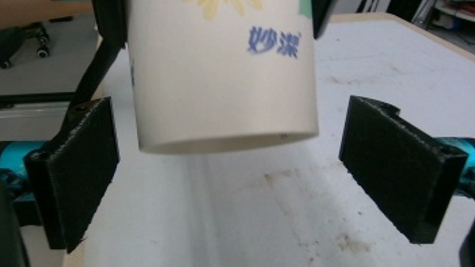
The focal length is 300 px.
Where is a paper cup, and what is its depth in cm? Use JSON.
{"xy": [221, 50], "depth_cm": 7.3}
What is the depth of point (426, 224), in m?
0.073
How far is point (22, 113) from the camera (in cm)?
139.0
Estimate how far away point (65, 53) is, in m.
1.883
